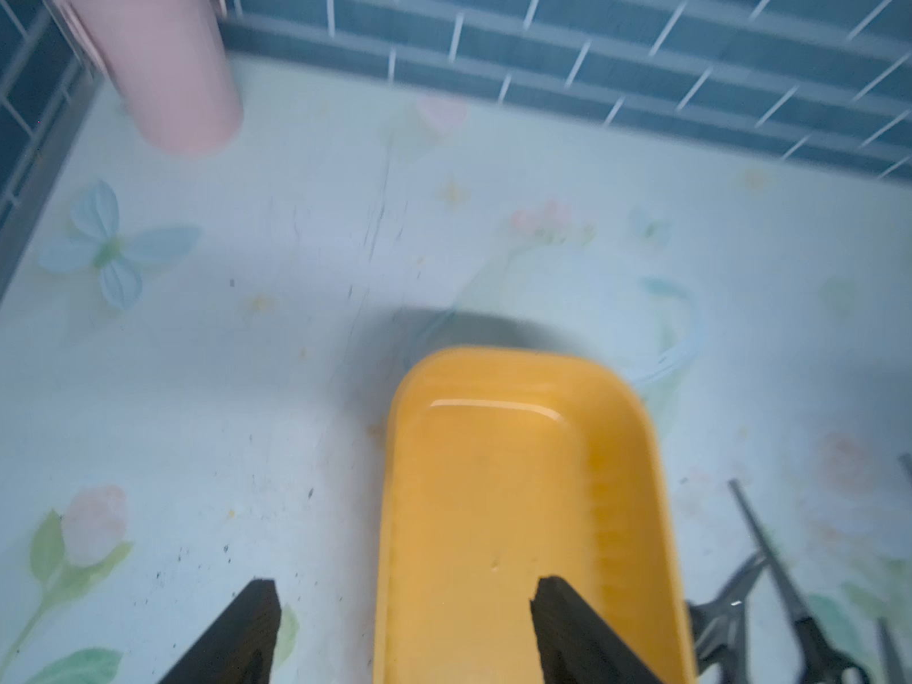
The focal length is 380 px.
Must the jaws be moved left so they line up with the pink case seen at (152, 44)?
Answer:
Yes
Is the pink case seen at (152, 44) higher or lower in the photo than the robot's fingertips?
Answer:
Higher
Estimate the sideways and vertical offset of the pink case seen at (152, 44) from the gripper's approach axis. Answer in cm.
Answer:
left 17.7 and up 15.6
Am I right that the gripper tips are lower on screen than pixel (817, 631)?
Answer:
No
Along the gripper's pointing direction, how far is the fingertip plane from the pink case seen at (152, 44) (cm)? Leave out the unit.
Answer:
27.4
